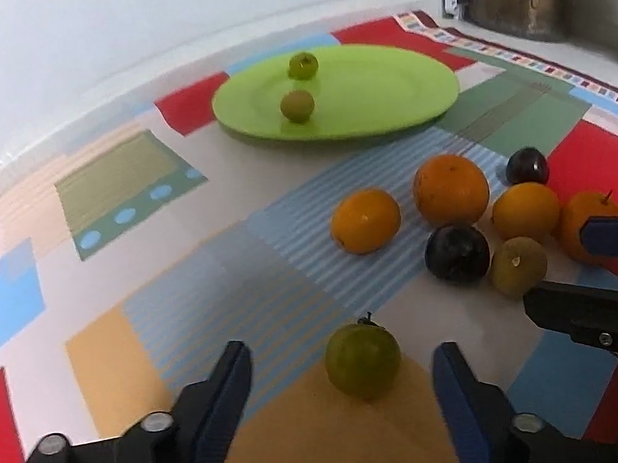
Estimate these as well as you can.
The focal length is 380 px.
Q: If the robot must push one through a tight opening, which is the safer choice, the steel pot @ (517,2) or the green tomato @ (361,352)?
A: The green tomato.
Q: Which would hide a larger part of the camera image when carried close to the lens, the steel pot @ (517,2) or the green tomato @ (361,352)?
A: The steel pot.
